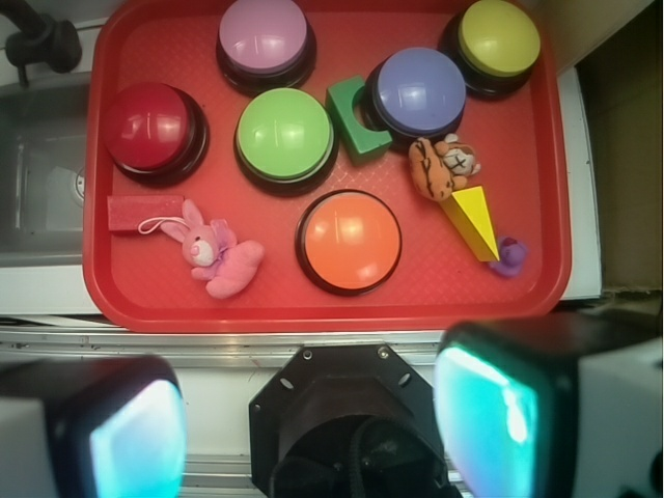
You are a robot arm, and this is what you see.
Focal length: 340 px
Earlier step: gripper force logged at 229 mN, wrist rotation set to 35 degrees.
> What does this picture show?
A red tray holds six colourful round buttons, a few toy blocks and some small toys, with a robot gripper in the foreground.
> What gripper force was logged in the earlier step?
229 mN
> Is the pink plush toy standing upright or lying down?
It is lying down.
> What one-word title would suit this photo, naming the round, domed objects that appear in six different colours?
Buttons
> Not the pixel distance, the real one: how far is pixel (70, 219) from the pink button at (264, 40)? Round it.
23 cm
